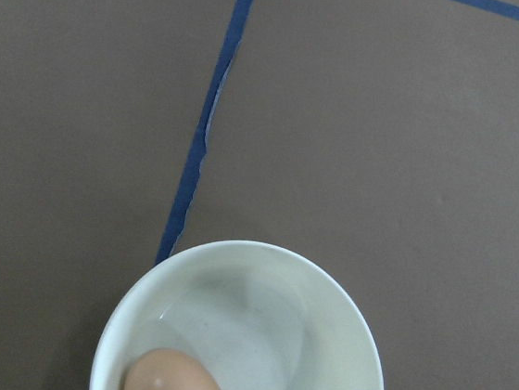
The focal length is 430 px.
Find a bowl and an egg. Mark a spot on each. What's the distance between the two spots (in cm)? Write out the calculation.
Bowl: at (272, 327), depth ~ 22.6 cm
Egg: at (168, 371), depth ~ 19.0 cm
Gap across the image ~ 5.0 cm
Depth gap = 22.6 - 19.0 = 3.6 cm
Straight-line distance = sqrt(gap across the image**2 + depth gap**2) = sqrt(5.0**2 + 3.6**2) = 6.2 cm
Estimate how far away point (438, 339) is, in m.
0.233
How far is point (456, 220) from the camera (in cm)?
24.7
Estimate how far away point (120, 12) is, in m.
0.258
